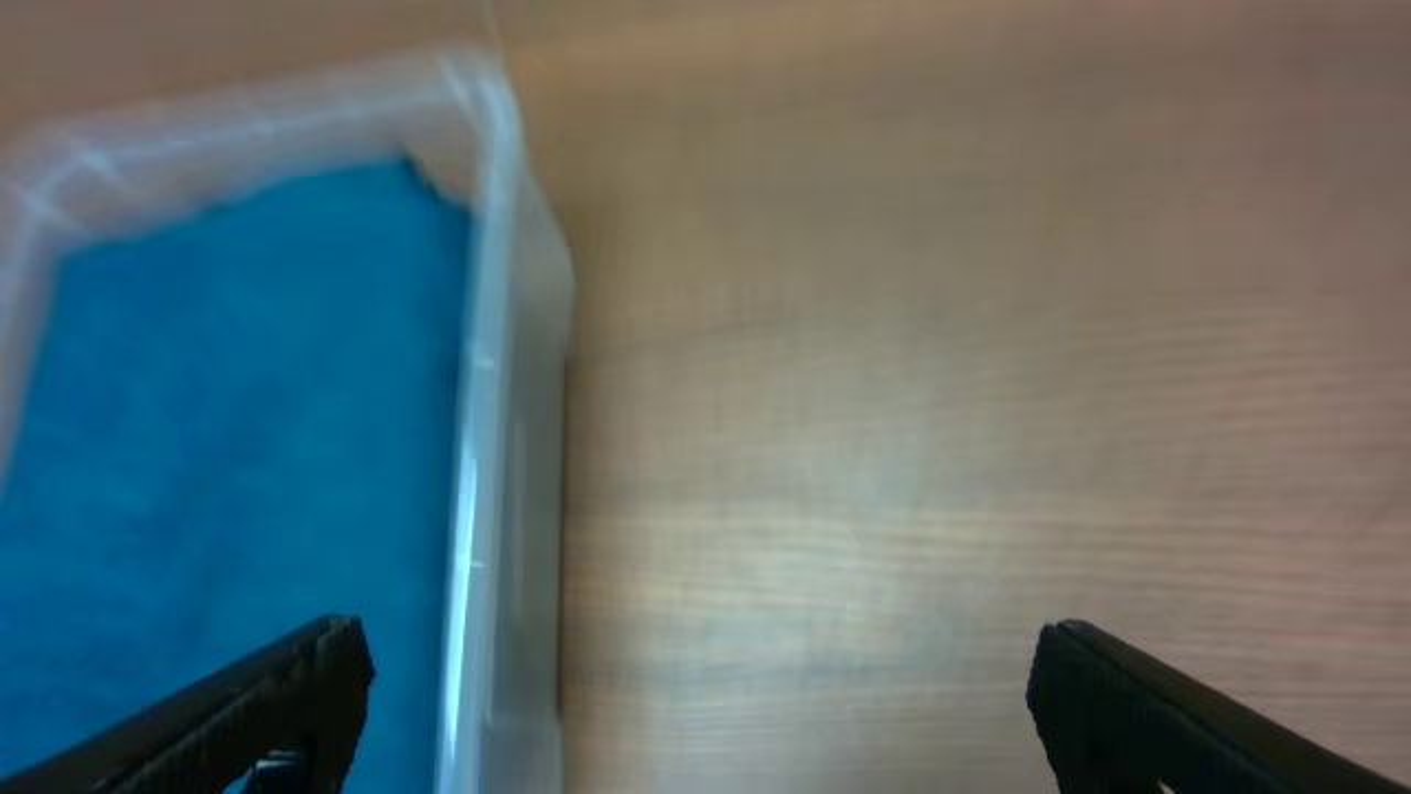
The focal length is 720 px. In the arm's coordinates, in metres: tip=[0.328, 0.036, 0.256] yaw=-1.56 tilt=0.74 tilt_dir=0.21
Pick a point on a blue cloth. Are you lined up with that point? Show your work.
Blue cloth: pixel (228, 499)
Going straight down, the gripper lands at: (797, 625)
Offset right in the image: about -0.225 m
Offset up in the image: about 0.047 m
Image right, in the arm's axes = (cos(yaw), sin(yaw)) = (cos(-1.56), sin(-1.56)) = (0.011, -1.000)
Image up, in the arm's axes = (-sin(yaw), cos(yaw)) = (1.000, 0.011)
Move = offset right * image right + offset up * image up = -0.225 * (0.011, -1.000) + 0.047 * (1.000, 0.011) = (0.045, 0.226) m
Target = tip + move = (0.328, 0.036) + (0.045, 0.226) = (0.373, 0.262) m
Length of the move = sqrt(0.045^2 + 0.226^2) = 0.230 m
Lined up (within 0.02 m)? 0.230 >= 0.02, so no
